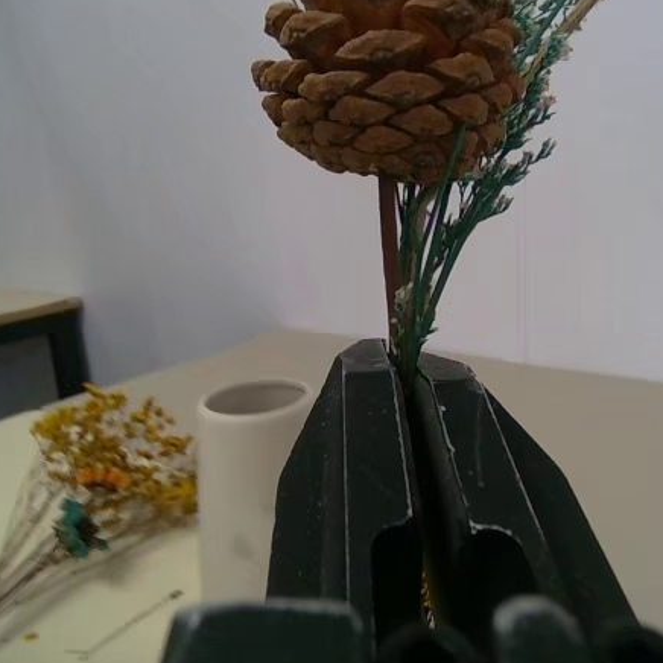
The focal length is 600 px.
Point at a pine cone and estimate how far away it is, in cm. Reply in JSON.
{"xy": [402, 43], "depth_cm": 8.3}
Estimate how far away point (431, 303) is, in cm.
8.9
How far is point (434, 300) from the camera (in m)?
0.089
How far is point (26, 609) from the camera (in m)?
0.358
